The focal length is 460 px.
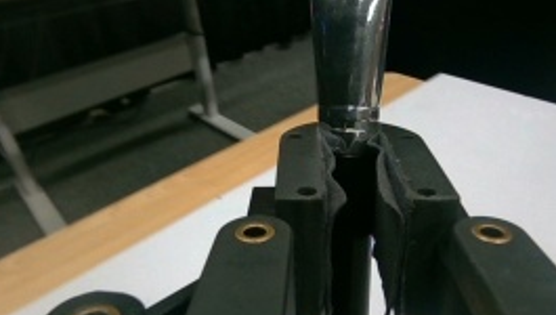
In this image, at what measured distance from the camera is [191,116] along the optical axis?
7.030 ft

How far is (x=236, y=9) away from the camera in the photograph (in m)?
2.492

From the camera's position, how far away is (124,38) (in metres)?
1.792

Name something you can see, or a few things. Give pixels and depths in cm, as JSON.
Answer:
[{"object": "black shaft", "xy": [347, 278], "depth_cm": 10.0}]

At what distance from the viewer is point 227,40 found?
2.529 metres

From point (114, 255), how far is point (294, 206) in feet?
1.261

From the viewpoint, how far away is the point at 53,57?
65.07 inches

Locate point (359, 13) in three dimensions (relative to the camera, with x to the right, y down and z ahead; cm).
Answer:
(1.6, -2.8, 8.9)

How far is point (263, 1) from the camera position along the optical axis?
8.430ft

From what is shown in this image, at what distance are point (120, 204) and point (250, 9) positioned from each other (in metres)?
2.224

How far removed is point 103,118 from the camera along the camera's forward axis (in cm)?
221.7

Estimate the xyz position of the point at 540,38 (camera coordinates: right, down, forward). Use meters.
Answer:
(0.456, -0.207, 0.764)

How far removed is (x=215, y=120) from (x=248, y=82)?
47.3 centimetres

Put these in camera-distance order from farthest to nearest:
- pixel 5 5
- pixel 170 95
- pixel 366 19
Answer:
pixel 170 95 → pixel 5 5 → pixel 366 19

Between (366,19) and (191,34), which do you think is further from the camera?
(191,34)

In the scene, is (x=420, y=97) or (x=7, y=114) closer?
(x=420, y=97)

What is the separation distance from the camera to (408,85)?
679mm

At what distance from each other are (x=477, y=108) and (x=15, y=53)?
152.0 cm
